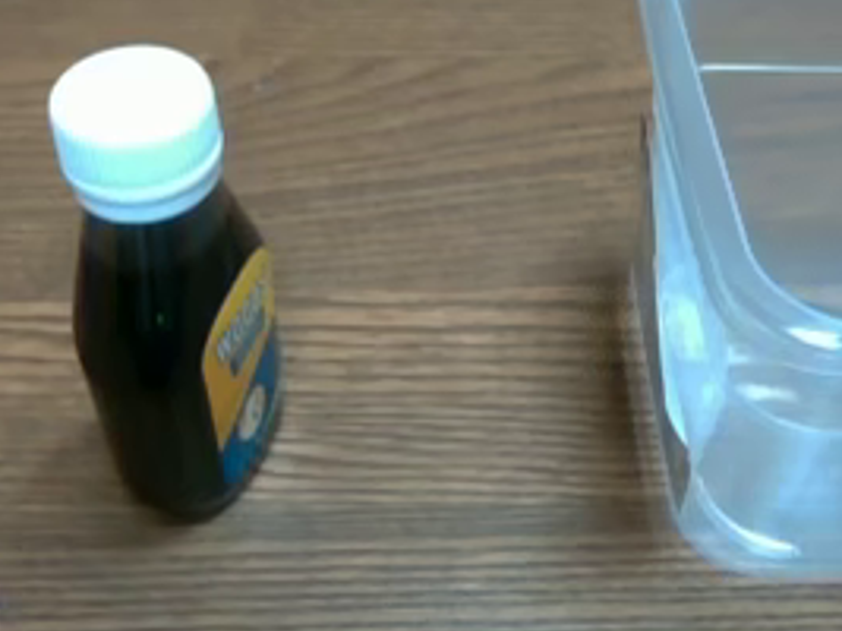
Grasp planning: width of the white cap at pixel (137,127)? In cm, please.

2.8 centimeters, roughly.

I'd like the distance from the camera to the white cap at pixel (137,127). In cm, please.

That's 18.0 centimeters.

